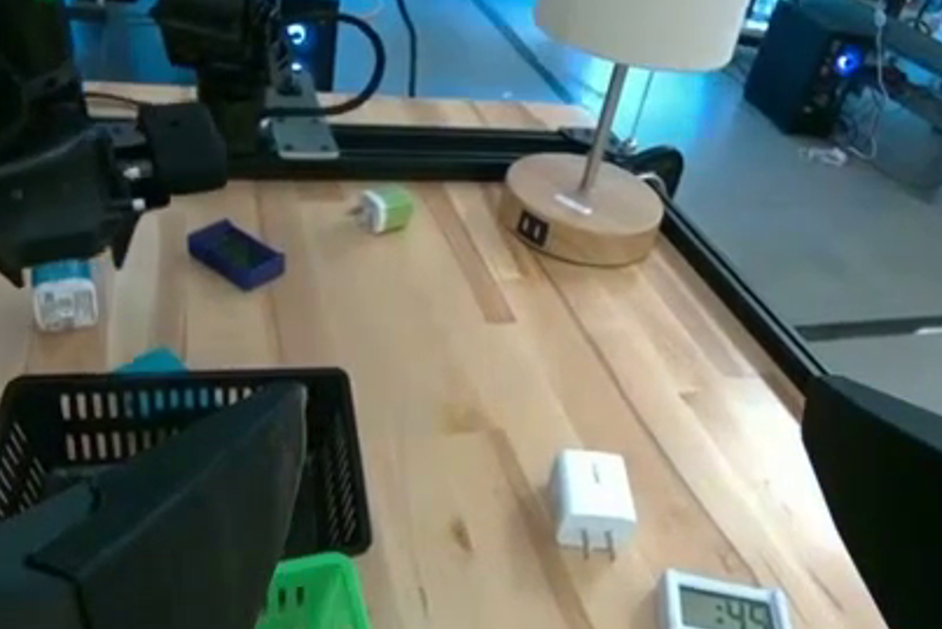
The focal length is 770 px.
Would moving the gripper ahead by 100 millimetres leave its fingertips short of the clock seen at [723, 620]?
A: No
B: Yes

B

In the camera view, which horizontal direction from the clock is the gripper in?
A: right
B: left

B

